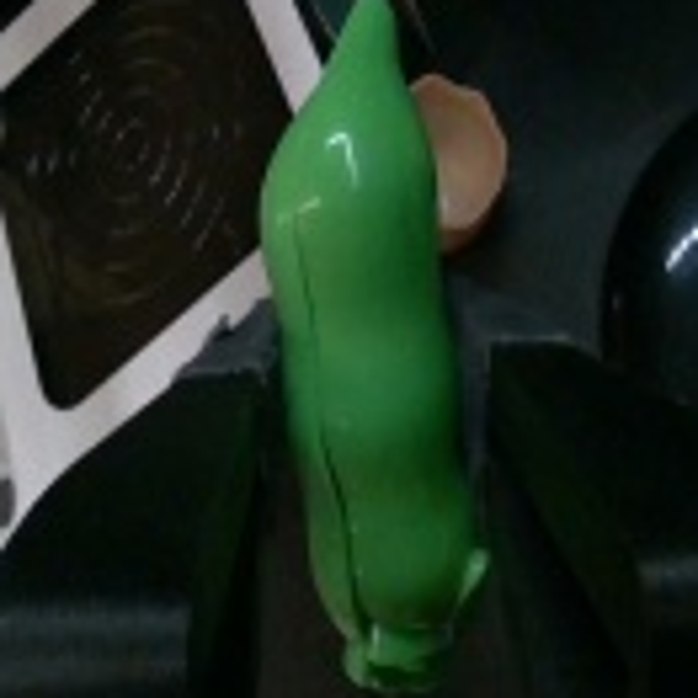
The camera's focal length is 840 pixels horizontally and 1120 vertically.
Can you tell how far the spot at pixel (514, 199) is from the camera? 25.3 centimeters
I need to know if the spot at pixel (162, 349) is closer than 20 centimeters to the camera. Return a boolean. false
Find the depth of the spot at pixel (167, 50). 29.7 centimeters
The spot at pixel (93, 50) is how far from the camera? 31.1 centimeters
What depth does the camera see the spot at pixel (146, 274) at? 27.6 centimeters
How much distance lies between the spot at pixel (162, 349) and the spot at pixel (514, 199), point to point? 11.5 centimeters
